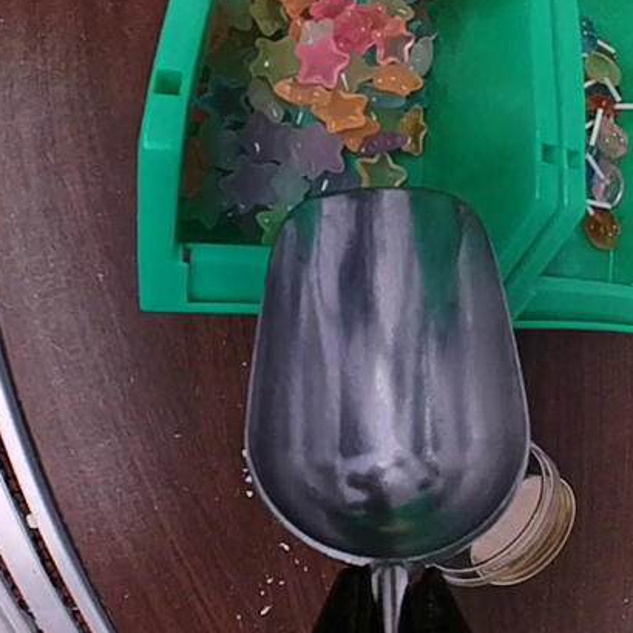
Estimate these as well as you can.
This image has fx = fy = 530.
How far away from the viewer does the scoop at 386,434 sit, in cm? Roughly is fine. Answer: 9
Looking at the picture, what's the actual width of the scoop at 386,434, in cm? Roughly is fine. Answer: 5
